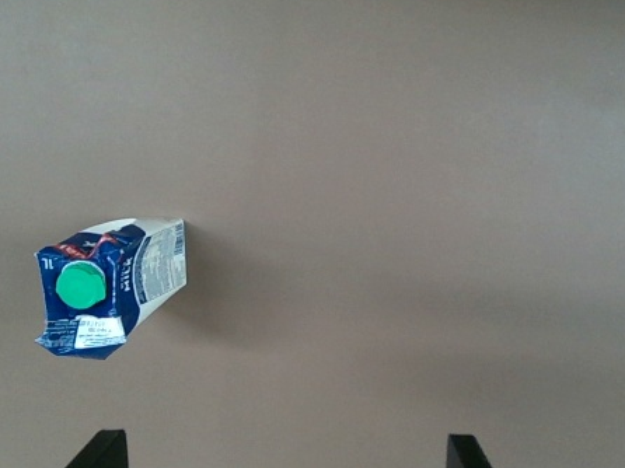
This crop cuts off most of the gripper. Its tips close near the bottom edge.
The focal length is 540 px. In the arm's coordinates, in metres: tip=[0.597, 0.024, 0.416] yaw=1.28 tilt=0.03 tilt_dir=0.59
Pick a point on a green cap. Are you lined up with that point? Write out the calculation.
Green cap: pixel (80, 286)
Spot straight below the gripper: (305, 253)
Gap right in the picture ≈ -0.151 m
Gap up in the picture ≈ 0.009 m, after correcting for the viewing angle (in raw pixels, the point is below the landing spot)
Picture right, in the arm's axes = (cos(yaw), sin(yaw)) = (cos(1.28), sin(1.28)) = (0.287, 0.958)
Picture up, in the arm's axes = (-sin(yaw), cos(yaw)) = (-0.958, 0.287)
Move = gap right × picture right + gap up × picture up = -0.151 × (0.287, 0.958) + 0.009 × (-0.958, 0.287) = (-0.052, -0.142) m
New position = tip + move = (0.597, 0.024) + (-0.052, -0.142) = (0.545, -0.118) m
Distance to move = √((-0.052)² + (-0.142)²) = 0.151 m
Lined up (within 0.02 m)? 0.151 ≥ 0.02, so no
